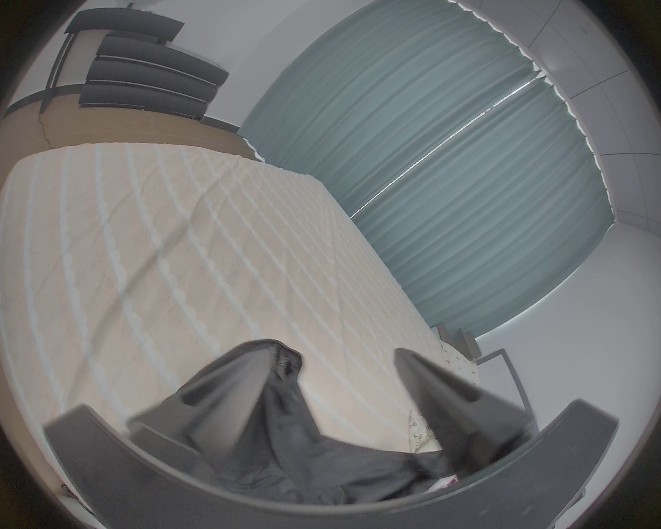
Q1. What is the distance between the spot at (457, 263) and the spot at (246, 251), measured point to point? Report lengths in centimetres.
A1. 157.3 centimetres.

Q2. What is the distance between the spot at (205, 143) and the spot at (171, 193), measured point to point? Report lengths in centimetres.
A2. 141.3 centimetres.

Q3. What is the distance between the spot at (375, 244) and the spot at (441, 245), measured point to point? Report lengths in centimetres.
A3. 55.5 centimetres.

Q4. What depth does the camera see the spot at (171, 193) at? Report lengths in centimetres.
A4. 28.2 centimetres.

Q5. Can you tell how far the spot at (441, 245) is from the camera? Report lengths in centimetres.
A5. 132.3 centimetres.

Q6. From the camera, how far is the spot at (457, 263)? Report lengths in centimetres.
A6. 131.0 centimetres.

Q7. Need to know if the spot at (480, 190) is further from the camera than the spot at (246, 251).
A7. Yes.

Q8. camera to the spot at (375, 244) distance pls
Report lengths in centimetres.
A8. 152.6 centimetres.

